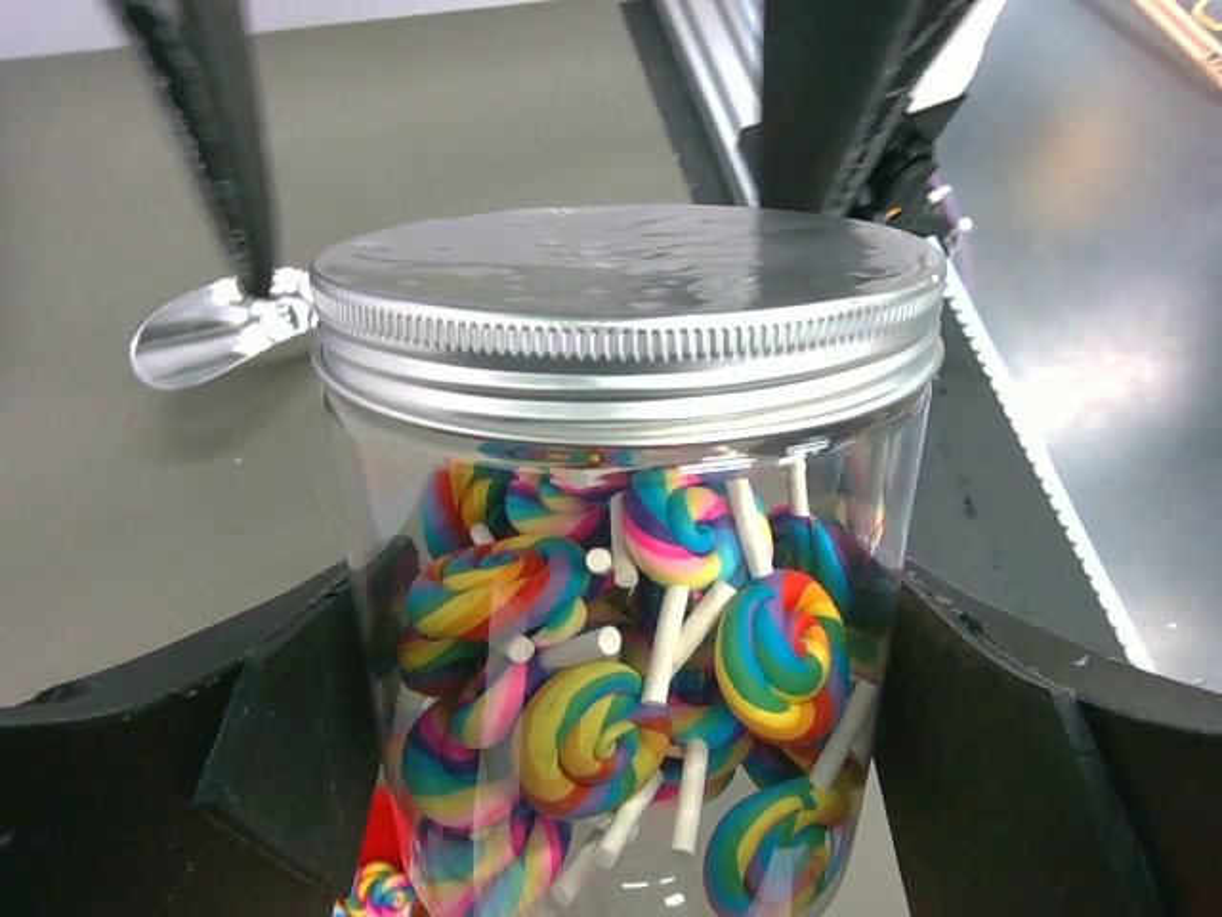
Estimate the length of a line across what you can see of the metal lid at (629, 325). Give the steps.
Physical size ≈ 6.7 cm
Edge pixels: (321, 325), (938, 325)
Size in the image = 938 - 321 = 617 px
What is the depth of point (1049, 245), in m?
0.556
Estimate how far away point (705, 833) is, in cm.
9.3
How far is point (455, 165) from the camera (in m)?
0.532
